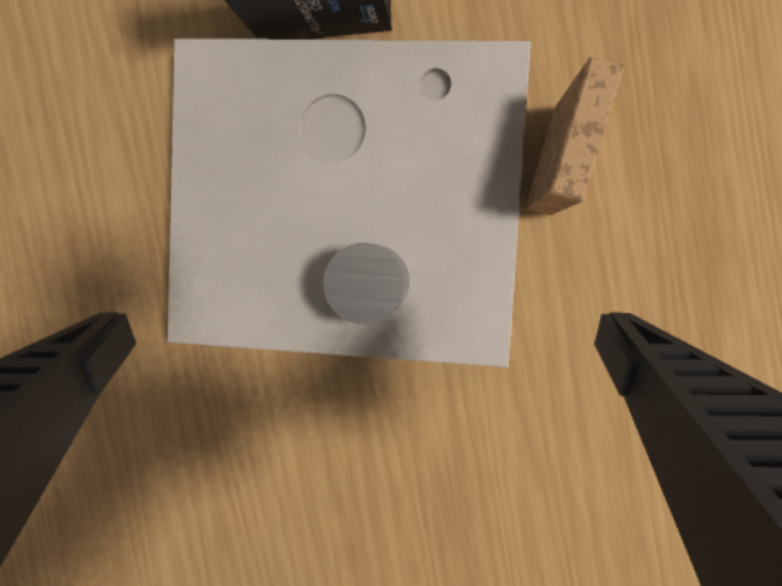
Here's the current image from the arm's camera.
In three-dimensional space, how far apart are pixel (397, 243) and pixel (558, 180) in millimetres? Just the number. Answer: 70
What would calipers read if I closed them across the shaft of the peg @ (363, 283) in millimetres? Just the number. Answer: 30
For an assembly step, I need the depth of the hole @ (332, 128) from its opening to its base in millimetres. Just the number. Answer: 3
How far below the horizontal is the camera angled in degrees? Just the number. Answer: 83
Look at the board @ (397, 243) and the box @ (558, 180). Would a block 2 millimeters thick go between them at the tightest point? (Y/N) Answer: Y
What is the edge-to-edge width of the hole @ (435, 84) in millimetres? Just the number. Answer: 13
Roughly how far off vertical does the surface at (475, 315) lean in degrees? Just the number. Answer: 90
